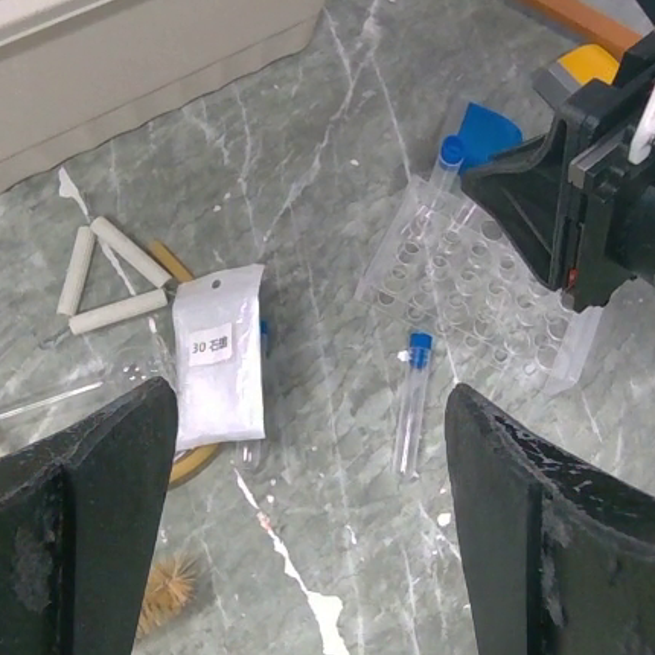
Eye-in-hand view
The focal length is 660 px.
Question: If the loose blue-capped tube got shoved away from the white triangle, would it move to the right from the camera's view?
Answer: yes

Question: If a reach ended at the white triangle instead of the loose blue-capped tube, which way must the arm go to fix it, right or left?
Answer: right

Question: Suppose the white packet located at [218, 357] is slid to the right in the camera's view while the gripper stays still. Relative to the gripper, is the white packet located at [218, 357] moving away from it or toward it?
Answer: toward it

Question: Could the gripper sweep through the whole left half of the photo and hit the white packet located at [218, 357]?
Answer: yes

